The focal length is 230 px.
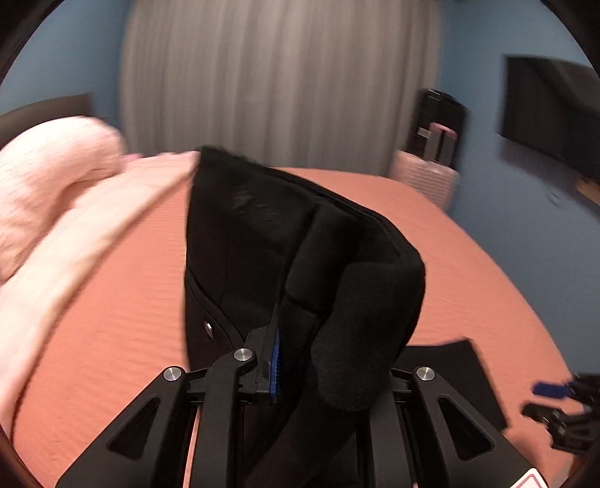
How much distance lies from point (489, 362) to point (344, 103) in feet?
5.172

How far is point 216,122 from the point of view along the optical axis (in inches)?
52.93

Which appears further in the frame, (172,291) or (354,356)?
(172,291)

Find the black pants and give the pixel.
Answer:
(263, 240)

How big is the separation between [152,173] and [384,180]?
44.72 inches

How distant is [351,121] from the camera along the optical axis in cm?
136.6

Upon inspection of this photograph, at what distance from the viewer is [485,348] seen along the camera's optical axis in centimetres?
31.8

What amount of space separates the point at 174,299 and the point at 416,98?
180.6 cm

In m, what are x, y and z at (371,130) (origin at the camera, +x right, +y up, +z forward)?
(0.481, 0.857, 1.393)

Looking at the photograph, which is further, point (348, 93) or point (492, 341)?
point (348, 93)

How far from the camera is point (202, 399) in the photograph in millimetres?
63

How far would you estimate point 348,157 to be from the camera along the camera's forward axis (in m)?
1.508

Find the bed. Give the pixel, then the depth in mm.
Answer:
(113,319), 283 mm

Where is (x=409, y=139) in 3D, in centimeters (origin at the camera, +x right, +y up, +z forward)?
(74.1, 79.6, 133.8)

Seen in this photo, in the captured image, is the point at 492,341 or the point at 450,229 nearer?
the point at 492,341

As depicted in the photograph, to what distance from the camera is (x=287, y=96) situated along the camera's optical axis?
50.10 inches

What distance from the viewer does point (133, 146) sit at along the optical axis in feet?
4.544

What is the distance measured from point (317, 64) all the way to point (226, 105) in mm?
671

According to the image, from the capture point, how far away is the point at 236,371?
0.231 ft
